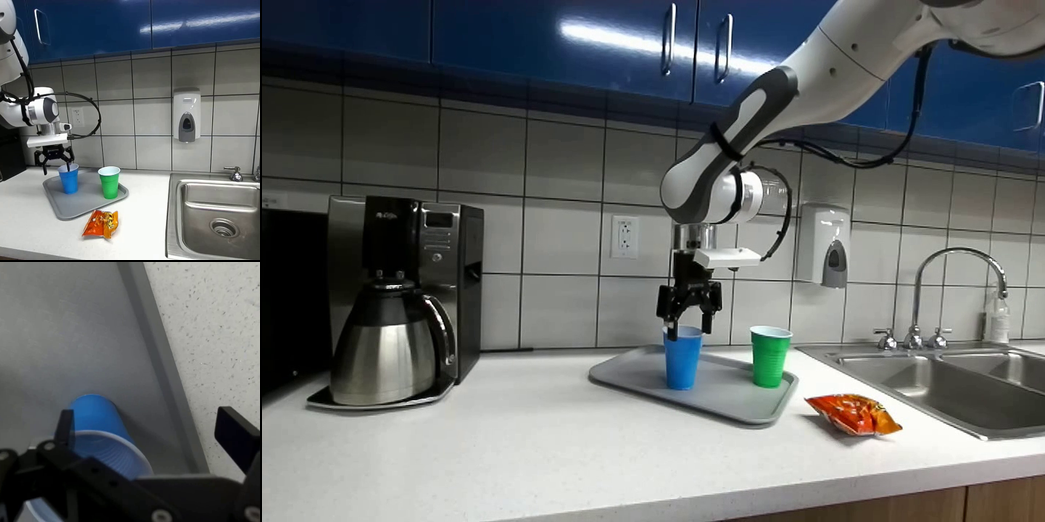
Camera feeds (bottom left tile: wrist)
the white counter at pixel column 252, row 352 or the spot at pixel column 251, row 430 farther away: the white counter at pixel column 252, row 352
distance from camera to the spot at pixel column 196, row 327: 26.6 centimetres
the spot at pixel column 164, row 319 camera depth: 26.0 centimetres
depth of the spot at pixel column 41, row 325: 24.7 centimetres
